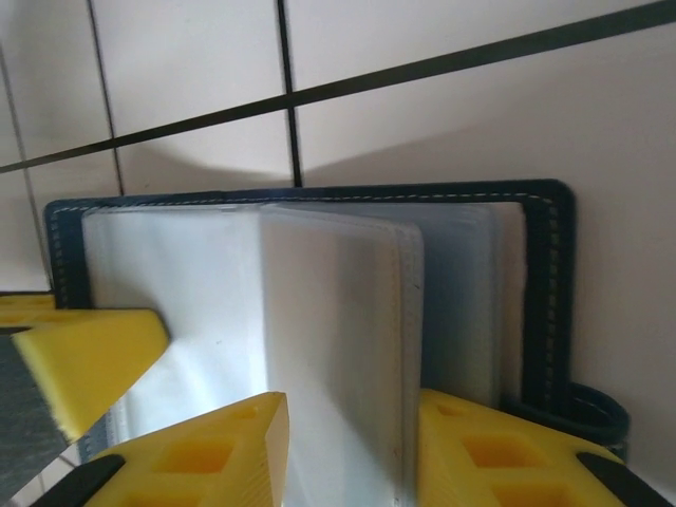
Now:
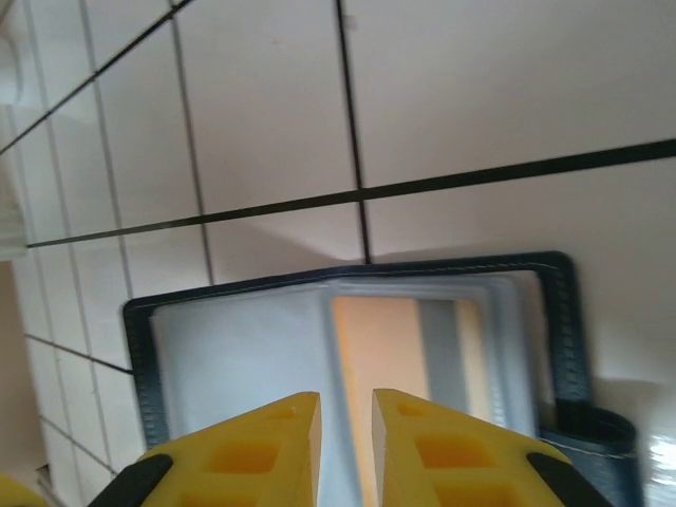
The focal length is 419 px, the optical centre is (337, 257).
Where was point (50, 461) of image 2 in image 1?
out of view
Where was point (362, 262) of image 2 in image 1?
[292, 184]
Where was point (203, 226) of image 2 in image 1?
[115, 151]
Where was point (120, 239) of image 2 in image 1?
[26, 172]
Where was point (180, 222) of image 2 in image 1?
[90, 148]
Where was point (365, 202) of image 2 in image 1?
[296, 109]
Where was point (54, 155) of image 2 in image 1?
out of view
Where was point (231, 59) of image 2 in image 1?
out of view
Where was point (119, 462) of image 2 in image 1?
hidden
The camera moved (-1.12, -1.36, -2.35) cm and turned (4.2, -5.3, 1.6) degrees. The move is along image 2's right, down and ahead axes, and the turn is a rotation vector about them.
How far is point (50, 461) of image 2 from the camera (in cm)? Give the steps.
Match in image 1: out of view, so can't triangulate
Estimated depth ≈ 50.4 cm
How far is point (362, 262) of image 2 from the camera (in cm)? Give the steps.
Match in image 1: (292, 184)
Lens distortion: small
With the camera's turn undone = (292, 184) rotated by (-4.2, 5.3, -1.6) degrees = (330, 216)
Disparity in y = 216 - 262 = -46 px
Pixels from centre = 216 - 257 = -41 px
Depth = (focal length × move down - pixels from centre × move ahead) / disparity = (419 × (-1.36) - (-41) × (-2.35)) / (-46) = (-569.84 - 96.35) / (-46) = -666.19 / (-46) = 14.5 cm
